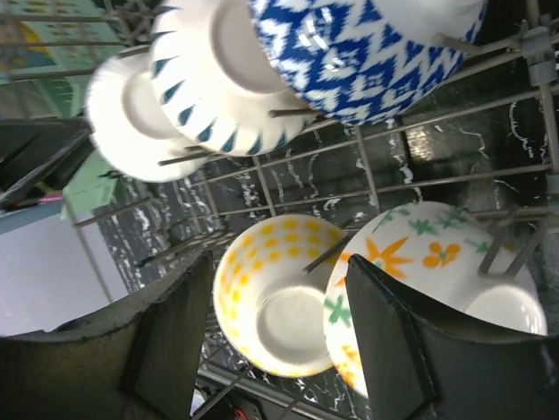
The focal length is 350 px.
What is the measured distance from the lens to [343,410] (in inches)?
17.58

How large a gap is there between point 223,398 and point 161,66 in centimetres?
61.4

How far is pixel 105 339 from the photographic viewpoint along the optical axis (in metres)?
0.061

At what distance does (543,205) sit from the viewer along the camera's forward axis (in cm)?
22.3

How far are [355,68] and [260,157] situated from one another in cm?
23.7

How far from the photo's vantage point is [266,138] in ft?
0.680

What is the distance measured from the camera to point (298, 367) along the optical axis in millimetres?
215

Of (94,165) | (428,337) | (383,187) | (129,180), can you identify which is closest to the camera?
(428,337)

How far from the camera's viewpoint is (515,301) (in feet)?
0.465

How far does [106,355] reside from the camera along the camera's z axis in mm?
60

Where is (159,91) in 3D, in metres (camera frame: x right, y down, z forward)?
(-0.070, -0.069, 0.204)

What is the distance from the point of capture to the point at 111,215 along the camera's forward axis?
698 mm

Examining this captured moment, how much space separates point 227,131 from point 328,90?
7.1 cm

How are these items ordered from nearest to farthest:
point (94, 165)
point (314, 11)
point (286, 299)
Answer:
point (314, 11)
point (286, 299)
point (94, 165)

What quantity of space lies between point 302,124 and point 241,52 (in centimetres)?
5.4

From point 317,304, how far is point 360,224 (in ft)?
0.428

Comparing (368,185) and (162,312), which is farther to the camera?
(368,185)

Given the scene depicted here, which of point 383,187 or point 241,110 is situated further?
point 383,187

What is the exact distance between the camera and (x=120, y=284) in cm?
81.7

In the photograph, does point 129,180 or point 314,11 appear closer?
point 314,11

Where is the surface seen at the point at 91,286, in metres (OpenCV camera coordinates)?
(-0.422, 0.171, 0.779)

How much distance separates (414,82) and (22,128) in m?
0.279

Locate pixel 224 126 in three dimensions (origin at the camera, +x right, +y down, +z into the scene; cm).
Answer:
(-3.1, -4.7, 19.8)
